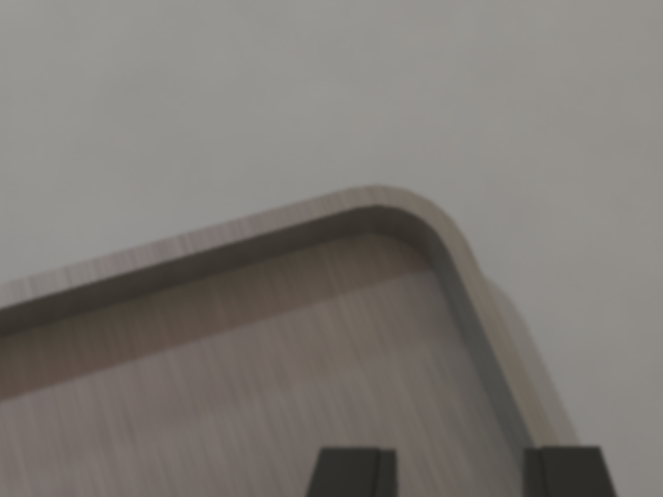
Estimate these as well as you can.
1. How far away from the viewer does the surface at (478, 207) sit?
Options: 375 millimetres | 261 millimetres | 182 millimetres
261 millimetres
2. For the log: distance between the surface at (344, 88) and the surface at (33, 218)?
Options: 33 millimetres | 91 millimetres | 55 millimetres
91 millimetres
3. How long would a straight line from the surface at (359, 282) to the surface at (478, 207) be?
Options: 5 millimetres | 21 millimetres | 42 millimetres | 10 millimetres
42 millimetres
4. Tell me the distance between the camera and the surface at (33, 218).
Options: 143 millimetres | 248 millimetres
248 millimetres
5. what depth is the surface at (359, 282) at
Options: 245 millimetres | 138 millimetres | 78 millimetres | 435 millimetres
245 millimetres
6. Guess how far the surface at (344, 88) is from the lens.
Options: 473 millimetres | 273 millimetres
273 millimetres
